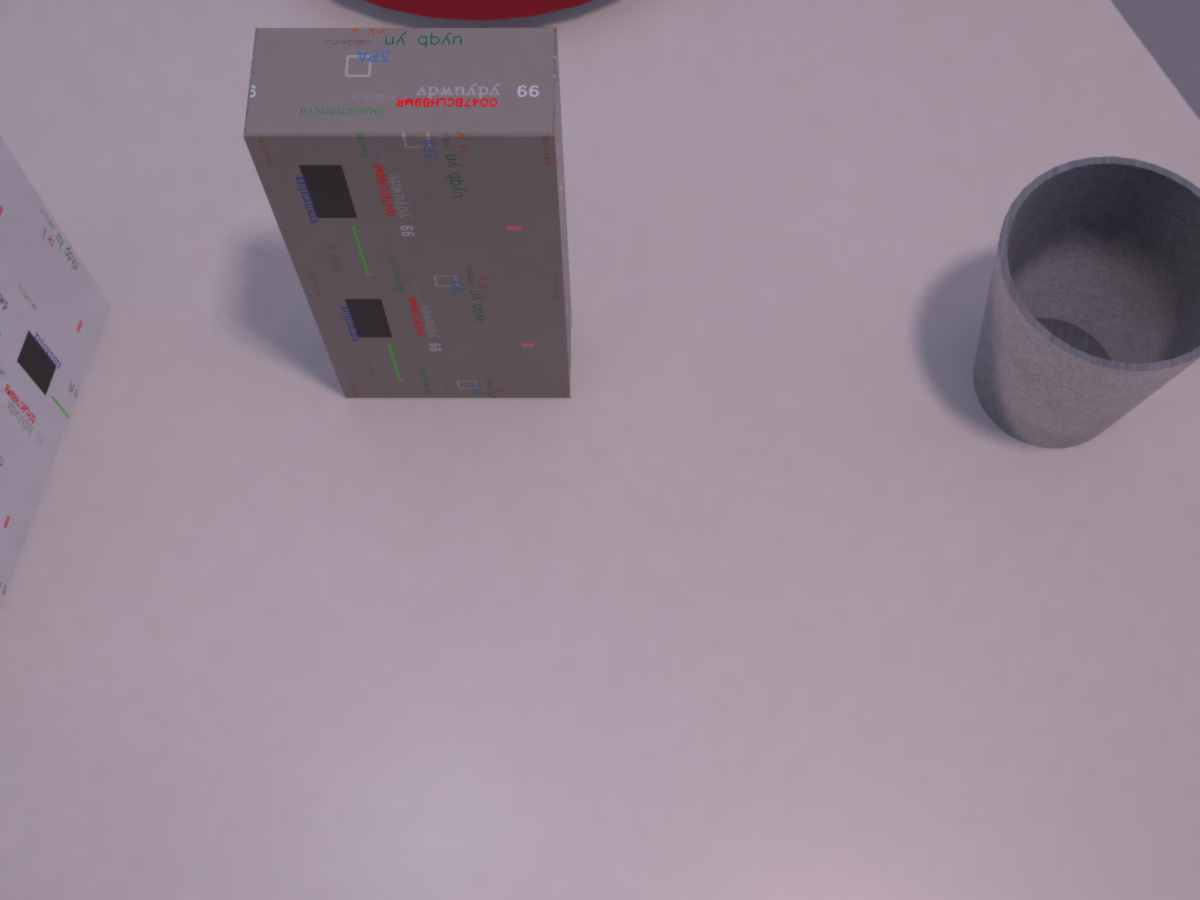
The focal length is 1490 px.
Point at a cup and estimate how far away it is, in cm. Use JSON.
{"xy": [1095, 294], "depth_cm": 60.7}
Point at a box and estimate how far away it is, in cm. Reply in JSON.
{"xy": [421, 203], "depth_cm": 48.1}
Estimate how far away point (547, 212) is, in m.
0.49
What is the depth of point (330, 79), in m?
0.45
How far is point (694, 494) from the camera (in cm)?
60.3
